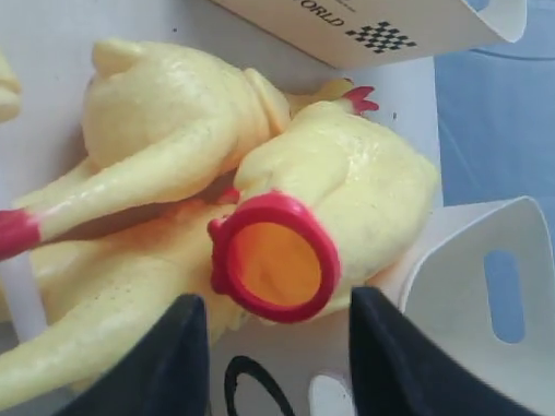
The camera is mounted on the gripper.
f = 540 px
In this image, the chicken at (x=337, y=192) sits on the gripper's right.
The approach-axis offset between the TCP and the chicken at (x=337, y=192) is 9.3 centimetres.
